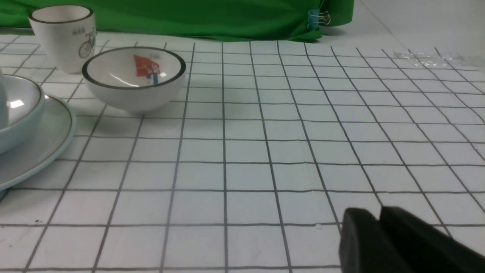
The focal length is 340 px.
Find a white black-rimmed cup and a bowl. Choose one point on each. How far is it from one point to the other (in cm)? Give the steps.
White black-rimmed cup: at (63, 23), depth ≈ 44.6 cm
Bowl: at (133, 76), depth ≈ 43.8 cm
Difference in the image plane ≈ 11.7 cm
Depth difference = 44.6 − 43.8 = 0.8 cm
Straight-line distance = √(difference in the image plane² + depth difference²) = √(11.7² + 0.8²) = 11.7 cm
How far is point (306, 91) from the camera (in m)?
0.51
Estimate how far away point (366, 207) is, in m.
0.33
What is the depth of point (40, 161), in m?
0.32
